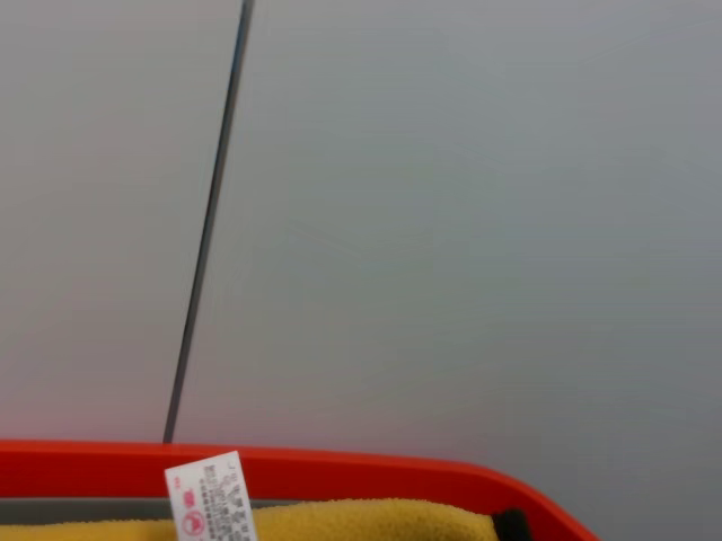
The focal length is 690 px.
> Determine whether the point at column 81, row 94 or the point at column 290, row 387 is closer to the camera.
Of the point at column 81, row 94 and the point at column 290, row 387, the camera is closer to the point at column 81, row 94.
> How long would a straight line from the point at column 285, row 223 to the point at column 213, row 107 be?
The vector from the point at column 285, row 223 to the point at column 213, row 107 has a length of 5.9 centimeters.
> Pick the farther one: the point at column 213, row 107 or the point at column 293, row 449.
When the point at column 213, row 107 and the point at column 293, row 449 are compared by camera distance, the farther is the point at column 293, row 449.
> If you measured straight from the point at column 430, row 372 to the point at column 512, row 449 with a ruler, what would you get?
The actual distance between the point at column 430, row 372 and the point at column 512, row 449 is close to 7.5 centimeters.
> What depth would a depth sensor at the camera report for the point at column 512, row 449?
The camera is separated from the point at column 512, row 449 by 38.6 centimeters.
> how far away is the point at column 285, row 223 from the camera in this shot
The depth of the point at column 285, row 223 is 31.0 centimeters.
